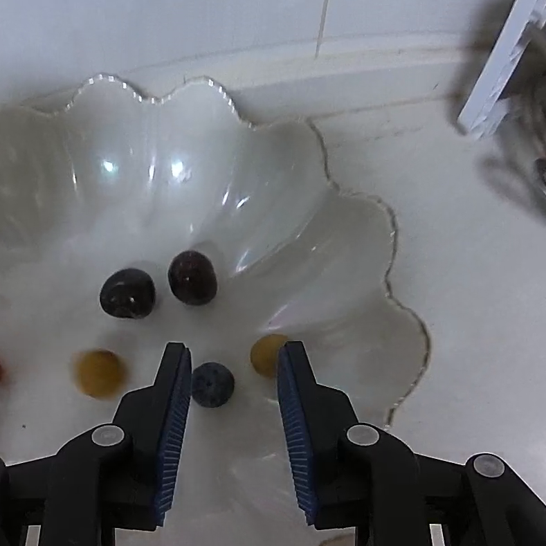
Prompt: If the blueberry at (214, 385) tows the small dark round fruit at (129, 290) behind it, which way is the pair heading in the image, left or right?
1) right 2) left
Response: 1)

Prompt: Someone faces the lens and wants the small dark round fruit at (129, 290). Starting from the blueberry, which way should they reach, their left or right?
1) left 2) right
Response: 2)

Prompt: Suppose the photo is turned upside down. Does the blueberry end up nearer the top than the small dark round fruit at (129, 290)?
1) yes 2) no
Response: 1)

Prompt: Ranked by vertical place in the image, with rank 1 nearest the top edge, which of the blueberry or the small dark round fruit at (129, 290) has the higher-numbered rank?
1) the small dark round fruit 2) the blueberry
Response: 2)

